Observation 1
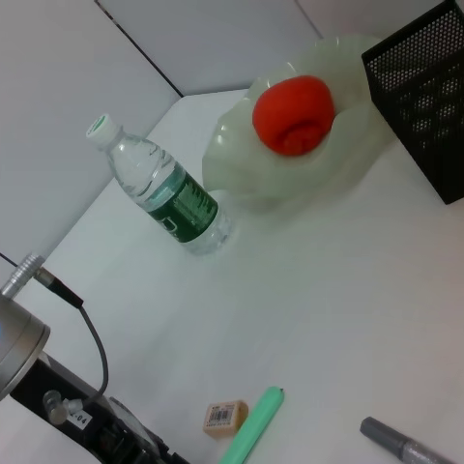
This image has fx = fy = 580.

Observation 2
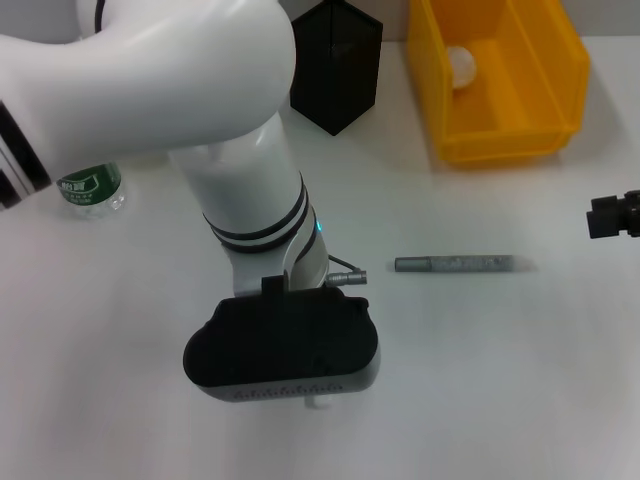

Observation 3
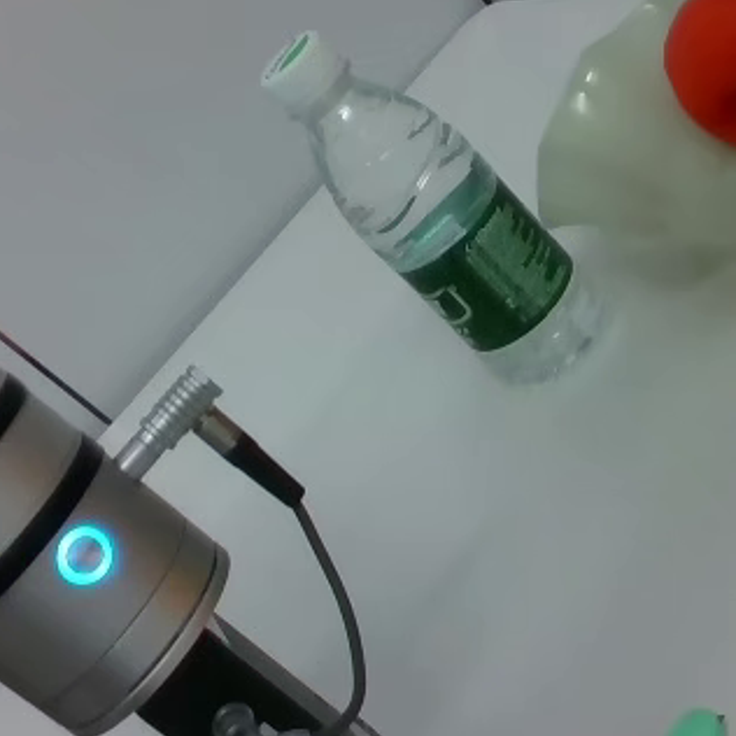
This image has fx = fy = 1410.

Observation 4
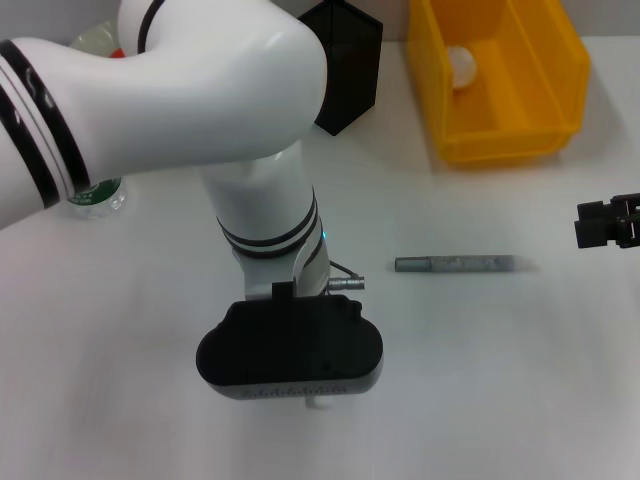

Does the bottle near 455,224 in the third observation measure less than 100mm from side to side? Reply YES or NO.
YES
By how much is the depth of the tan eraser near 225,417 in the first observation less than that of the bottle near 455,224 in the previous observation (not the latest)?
139mm
